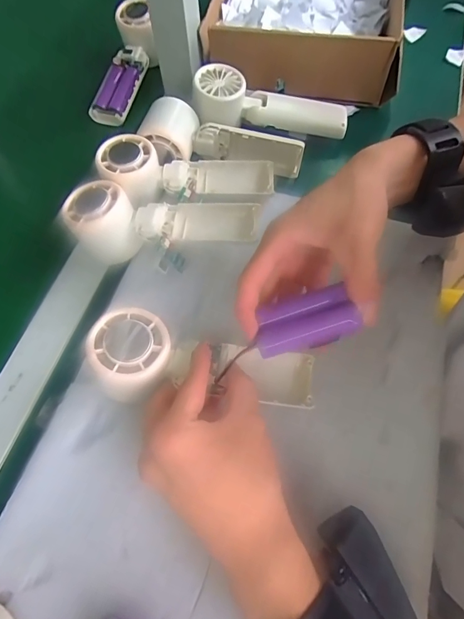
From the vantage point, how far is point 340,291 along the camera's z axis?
24.5cm

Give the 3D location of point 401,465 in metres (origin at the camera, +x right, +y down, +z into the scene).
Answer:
(0.124, 0.114, 0.284)

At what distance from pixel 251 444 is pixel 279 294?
11.7 cm

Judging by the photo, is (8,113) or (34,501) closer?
(34,501)

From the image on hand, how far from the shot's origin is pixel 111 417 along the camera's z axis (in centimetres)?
29.4

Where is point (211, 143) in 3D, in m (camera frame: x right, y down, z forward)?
(-0.021, -0.167, 0.390)

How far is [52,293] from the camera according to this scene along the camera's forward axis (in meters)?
0.35

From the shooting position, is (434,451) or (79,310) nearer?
(434,451)

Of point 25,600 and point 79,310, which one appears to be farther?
point 79,310

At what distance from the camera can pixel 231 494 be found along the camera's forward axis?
0.21m

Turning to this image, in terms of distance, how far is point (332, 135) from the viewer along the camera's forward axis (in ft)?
1.35

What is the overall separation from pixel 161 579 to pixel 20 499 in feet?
0.37

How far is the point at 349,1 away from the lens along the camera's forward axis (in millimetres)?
491

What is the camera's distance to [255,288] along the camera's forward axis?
25.4 centimetres

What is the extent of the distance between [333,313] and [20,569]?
0.26 meters

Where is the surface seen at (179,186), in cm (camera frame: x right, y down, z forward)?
(-5.0, -11.6, 36.8)

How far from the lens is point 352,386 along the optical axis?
1.002 feet

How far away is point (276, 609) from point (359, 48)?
47.5cm

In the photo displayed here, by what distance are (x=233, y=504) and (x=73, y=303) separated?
0.23 metres

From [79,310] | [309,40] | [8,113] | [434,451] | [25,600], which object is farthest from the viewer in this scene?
[8,113]

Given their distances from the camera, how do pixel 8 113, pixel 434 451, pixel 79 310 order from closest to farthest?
pixel 434 451 < pixel 79 310 < pixel 8 113

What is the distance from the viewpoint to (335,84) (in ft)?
1.42

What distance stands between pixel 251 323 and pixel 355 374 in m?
0.11
